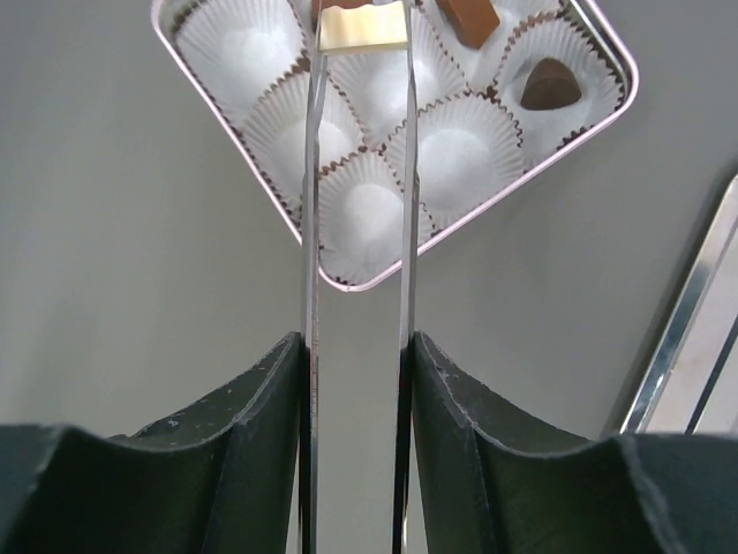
Question: Of the cream chocolate at column 360, row 28 and the dark heart-shaped chocolate at column 550, row 87, which one is farther from the camera?
Answer: the dark heart-shaped chocolate

Question: Distance from the dark heart-shaped chocolate at column 550, row 87 to the cream chocolate at column 360, row 28, in millimeters? Roughly is fine.
Answer: 154 millimetres

Question: please estimate depth for the pink box at column 347, row 281
[millimeters] Roughly is fine.
Answer: 227 millimetres

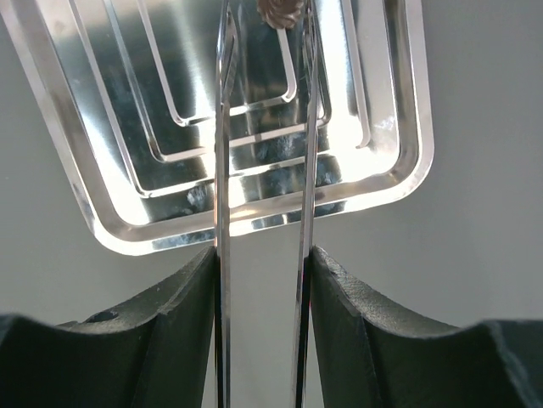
Question: Of the surface at column 535, row 109 and the surface at column 188, row 341, which one is farther from the camera?
Answer: the surface at column 535, row 109

Question: Distance from the surface at column 189, row 233 to the surface at column 188, row 341, in millimeters? Roughly is fine.
Answer: 172 millimetres

Question: please estimate depth for the surface at column 97, row 145
[millimeters] Roughly is fine.
Answer: 240 millimetres

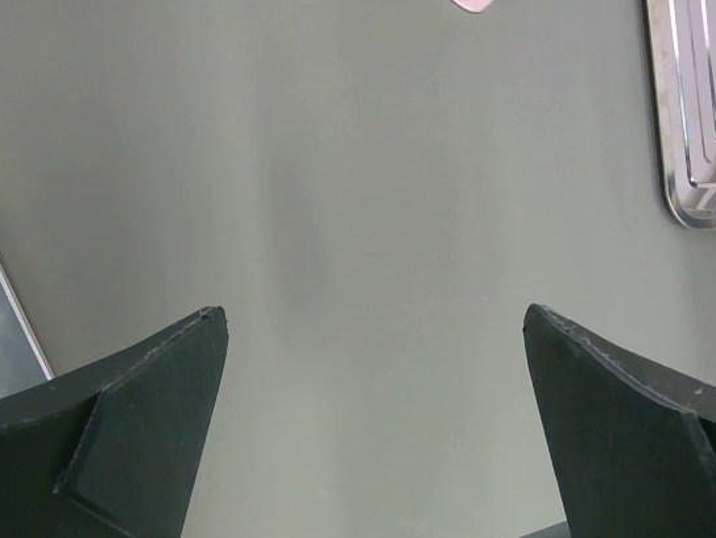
Question: Of the surface at column 263, row 107 and the tray at column 681, row 186, which one is farther from the camera?
Answer: the tray at column 681, row 186

Question: Distance from the surface at column 446, row 90 to the tray at column 681, row 186, in millimeters? Roughly is fine.
Answer: 248 millimetres

Question: please estimate depth for the surface at column 290, row 414
[millimeters] Roughly is fine.
Answer: 328 millimetres

